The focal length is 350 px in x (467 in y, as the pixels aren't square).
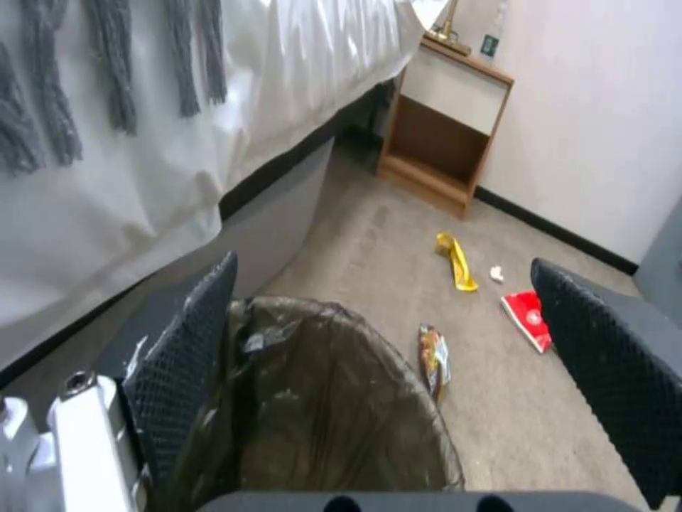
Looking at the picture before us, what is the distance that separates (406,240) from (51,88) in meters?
1.000

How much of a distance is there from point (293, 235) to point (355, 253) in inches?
8.39

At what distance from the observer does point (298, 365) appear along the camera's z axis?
1.175 ft

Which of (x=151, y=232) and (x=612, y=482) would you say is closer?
(x=151, y=232)

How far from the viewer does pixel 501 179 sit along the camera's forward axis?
1.581 metres

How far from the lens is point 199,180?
0.344 m

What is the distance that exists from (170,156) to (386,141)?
1147 mm

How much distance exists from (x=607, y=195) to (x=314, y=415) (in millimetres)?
1632

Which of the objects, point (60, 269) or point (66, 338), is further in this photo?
point (66, 338)

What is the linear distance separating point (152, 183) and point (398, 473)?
29.3cm

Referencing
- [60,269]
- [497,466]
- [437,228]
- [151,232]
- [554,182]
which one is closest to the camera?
[60,269]

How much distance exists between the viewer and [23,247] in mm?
210

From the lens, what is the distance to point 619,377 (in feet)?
0.272

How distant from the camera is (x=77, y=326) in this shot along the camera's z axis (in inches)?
13.26

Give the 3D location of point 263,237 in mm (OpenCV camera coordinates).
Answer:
(-149, -31, 679)

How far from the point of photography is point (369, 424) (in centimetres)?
35.1

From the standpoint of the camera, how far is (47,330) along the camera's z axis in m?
0.257

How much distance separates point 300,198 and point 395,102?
0.677m

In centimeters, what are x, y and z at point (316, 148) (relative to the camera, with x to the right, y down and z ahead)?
(-6.0, -20.4, 86.5)

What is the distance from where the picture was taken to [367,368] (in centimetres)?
34.3

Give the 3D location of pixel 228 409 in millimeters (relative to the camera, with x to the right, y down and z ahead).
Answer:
(-110, 112, 341)

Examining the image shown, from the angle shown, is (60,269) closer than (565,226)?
Yes

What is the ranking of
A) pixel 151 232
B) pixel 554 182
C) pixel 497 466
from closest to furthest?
1. pixel 151 232
2. pixel 497 466
3. pixel 554 182
